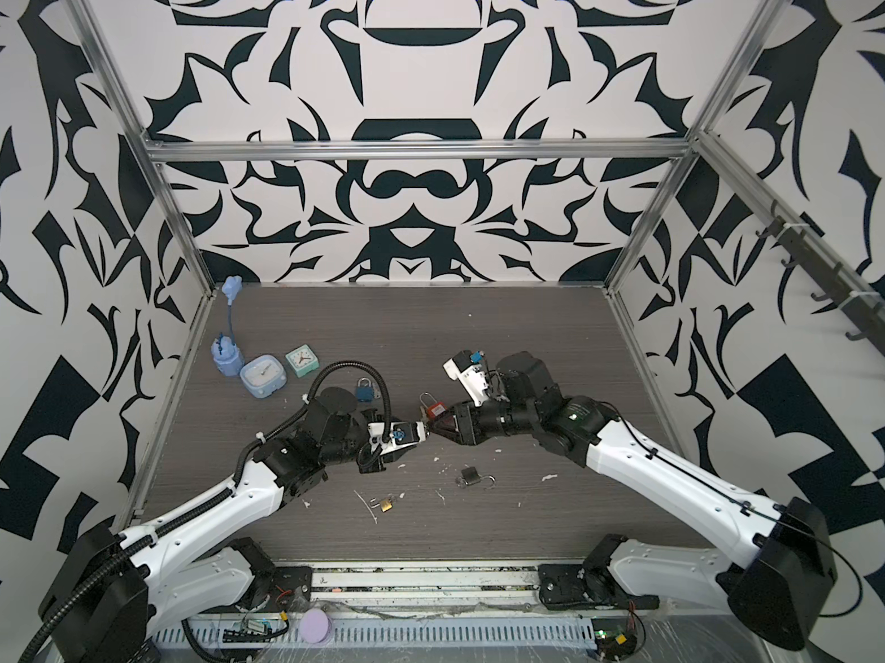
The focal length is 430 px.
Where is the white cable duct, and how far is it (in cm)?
(172, 634), 71.2 cm
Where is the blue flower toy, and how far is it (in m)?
(228, 360), 0.999 m
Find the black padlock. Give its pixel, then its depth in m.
(470, 475), 0.885 m
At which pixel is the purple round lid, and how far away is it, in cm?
(313, 622), 64.5 cm
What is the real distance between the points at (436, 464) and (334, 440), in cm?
35.3
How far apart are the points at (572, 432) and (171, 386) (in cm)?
94.9
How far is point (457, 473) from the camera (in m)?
0.896
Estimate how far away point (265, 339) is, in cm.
112.8
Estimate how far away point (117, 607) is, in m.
0.387
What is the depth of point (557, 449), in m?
0.564
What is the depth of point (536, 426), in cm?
58.9
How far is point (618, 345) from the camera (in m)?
1.152
